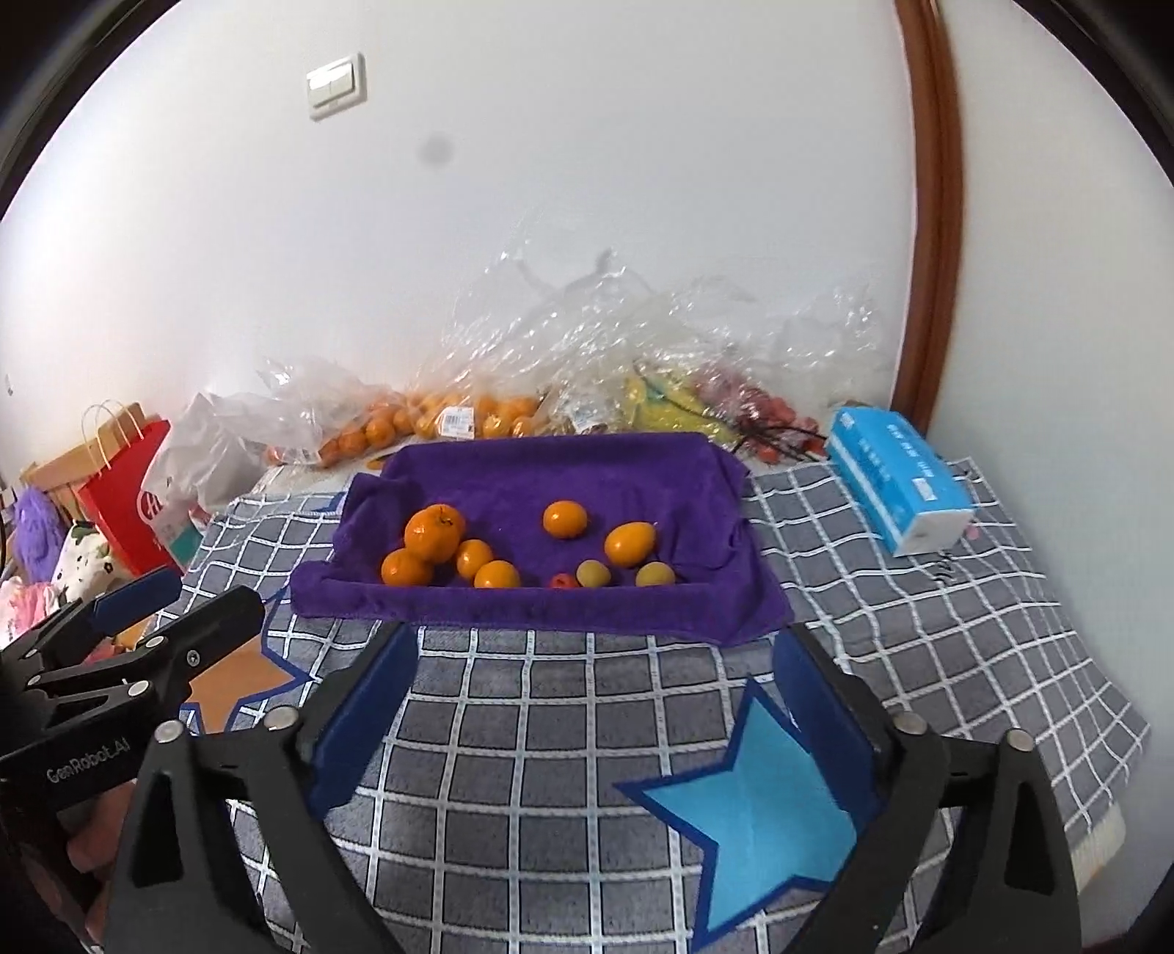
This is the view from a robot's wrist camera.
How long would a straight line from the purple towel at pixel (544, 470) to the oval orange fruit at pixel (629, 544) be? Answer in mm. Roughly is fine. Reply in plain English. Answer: About 159 millimeters, straight-line.
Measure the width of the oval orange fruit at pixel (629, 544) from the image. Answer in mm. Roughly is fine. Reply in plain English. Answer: That'd be about 40 millimeters.
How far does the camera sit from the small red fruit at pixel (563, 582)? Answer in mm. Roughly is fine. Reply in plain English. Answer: The depth is 328 millimeters.
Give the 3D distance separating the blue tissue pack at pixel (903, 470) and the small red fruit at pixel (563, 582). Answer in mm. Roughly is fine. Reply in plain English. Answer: That's roughly 306 millimeters.
